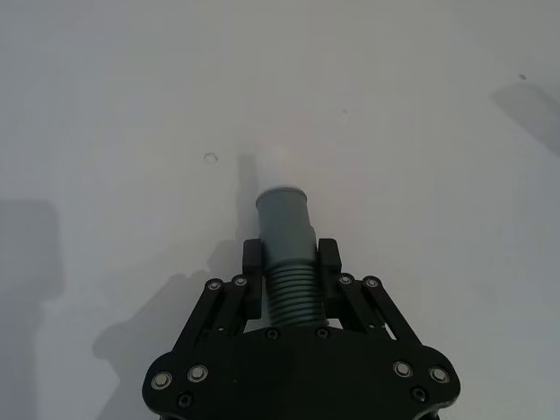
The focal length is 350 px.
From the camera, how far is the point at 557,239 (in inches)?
8.51

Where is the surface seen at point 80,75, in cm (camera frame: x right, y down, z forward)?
(-10.4, -7.0, 18.1)

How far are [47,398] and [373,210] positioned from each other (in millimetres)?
165

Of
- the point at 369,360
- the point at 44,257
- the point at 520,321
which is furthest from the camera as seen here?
the point at 520,321

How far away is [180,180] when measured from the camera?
17.3 centimetres

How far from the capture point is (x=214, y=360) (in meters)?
0.100

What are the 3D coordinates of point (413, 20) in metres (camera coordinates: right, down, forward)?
(0.104, -0.148, 0.275)

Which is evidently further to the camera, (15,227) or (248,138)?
(248,138)

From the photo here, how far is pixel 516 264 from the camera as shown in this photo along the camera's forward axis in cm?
20.0

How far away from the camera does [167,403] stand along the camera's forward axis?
91 mm

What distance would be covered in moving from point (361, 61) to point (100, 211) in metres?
0.188

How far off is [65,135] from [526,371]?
25.6 cm

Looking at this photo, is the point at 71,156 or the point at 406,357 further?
the point at 71,156

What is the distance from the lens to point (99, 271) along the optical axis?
0.148 m

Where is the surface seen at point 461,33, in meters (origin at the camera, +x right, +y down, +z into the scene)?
(0.147, -0.142, 0.284)

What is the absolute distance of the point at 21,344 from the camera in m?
0.131

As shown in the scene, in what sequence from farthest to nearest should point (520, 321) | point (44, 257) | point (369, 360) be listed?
point (520, 321)
point (44, 257)
point (369, 360)

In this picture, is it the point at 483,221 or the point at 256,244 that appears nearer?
the point at 256,244

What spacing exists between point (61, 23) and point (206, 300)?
174mm

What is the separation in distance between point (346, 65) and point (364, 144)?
0.207 ft

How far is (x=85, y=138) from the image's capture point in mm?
170

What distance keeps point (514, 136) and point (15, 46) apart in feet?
1.016

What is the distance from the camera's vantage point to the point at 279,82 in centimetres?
21.4
